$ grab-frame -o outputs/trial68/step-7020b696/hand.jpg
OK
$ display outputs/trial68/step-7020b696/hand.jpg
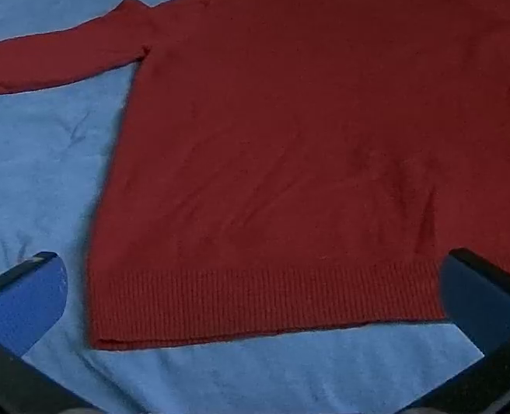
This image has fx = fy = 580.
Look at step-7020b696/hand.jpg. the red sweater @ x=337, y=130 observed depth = 0.46 metres.
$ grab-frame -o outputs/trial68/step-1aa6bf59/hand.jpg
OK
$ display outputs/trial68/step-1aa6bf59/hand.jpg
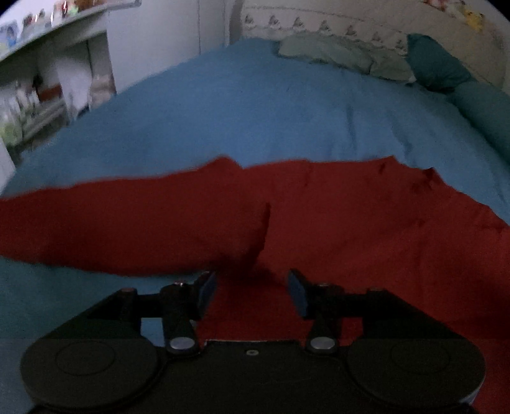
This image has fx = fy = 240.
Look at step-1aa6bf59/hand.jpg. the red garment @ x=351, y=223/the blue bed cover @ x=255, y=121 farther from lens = The blue bed cover.
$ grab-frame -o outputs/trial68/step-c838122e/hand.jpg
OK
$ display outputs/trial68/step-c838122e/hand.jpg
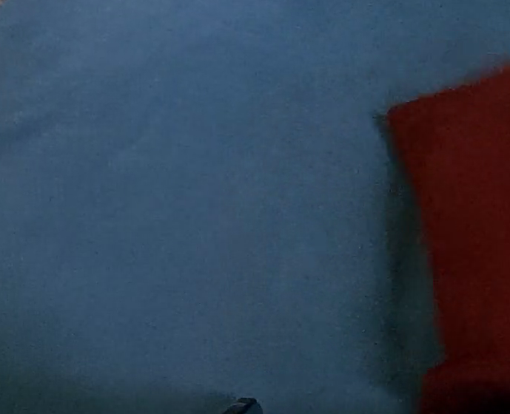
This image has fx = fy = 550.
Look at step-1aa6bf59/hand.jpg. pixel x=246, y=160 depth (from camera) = 0.32 metres.
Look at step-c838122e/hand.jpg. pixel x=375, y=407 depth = 0.16 metres.
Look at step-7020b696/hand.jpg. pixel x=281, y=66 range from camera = 0.55 metres.
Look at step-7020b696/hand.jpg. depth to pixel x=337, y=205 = 0.41 metres.
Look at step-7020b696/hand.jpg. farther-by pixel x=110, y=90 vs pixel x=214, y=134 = 0.08 metres.
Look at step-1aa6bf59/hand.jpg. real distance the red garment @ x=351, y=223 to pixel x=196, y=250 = 0.16 metres.
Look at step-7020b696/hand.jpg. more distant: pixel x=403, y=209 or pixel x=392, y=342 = Pixel x=403, y=209.
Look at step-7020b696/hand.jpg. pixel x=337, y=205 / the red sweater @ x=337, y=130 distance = 0.08 metres.
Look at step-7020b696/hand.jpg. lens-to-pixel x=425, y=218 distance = 0.39 metres.
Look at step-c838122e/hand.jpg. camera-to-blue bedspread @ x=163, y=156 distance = 0.27 metres.
